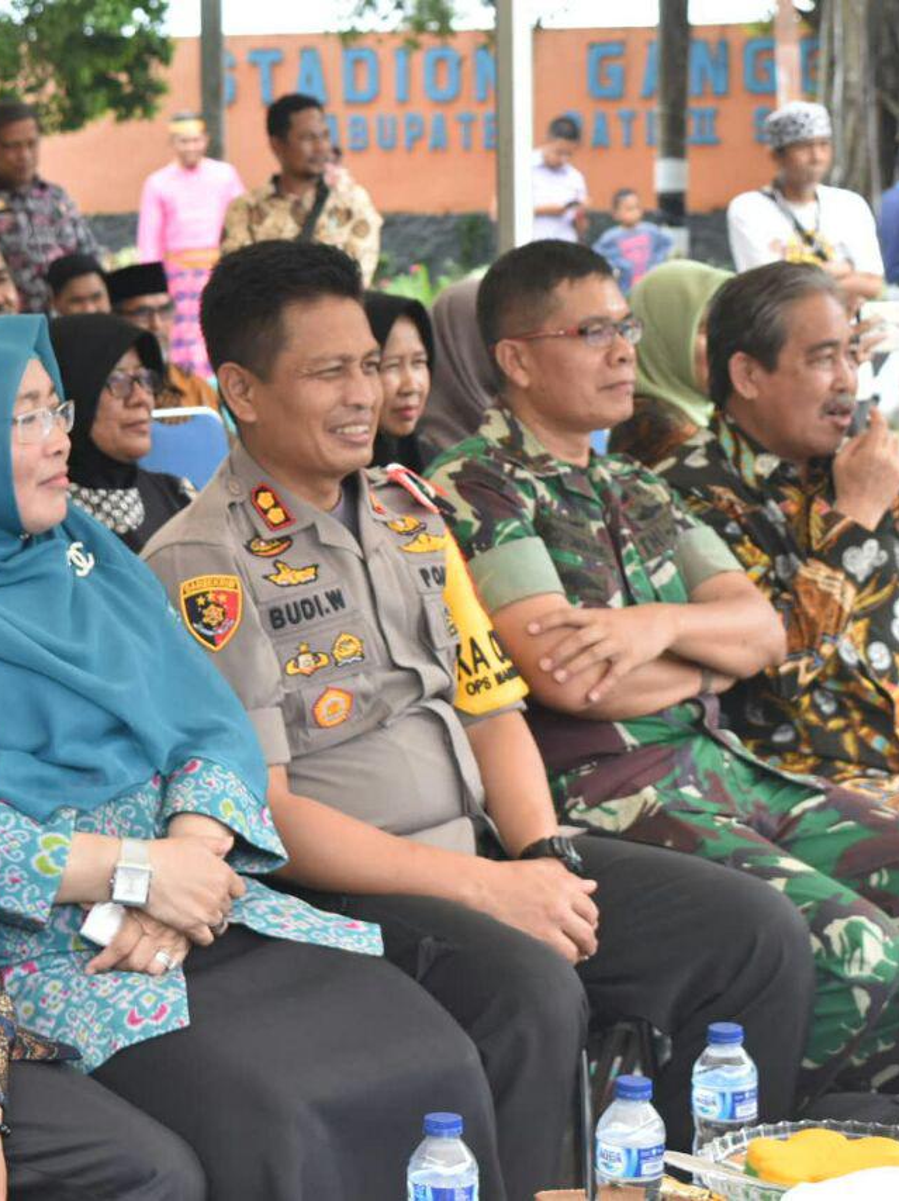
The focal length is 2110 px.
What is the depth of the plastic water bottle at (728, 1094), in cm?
276.4
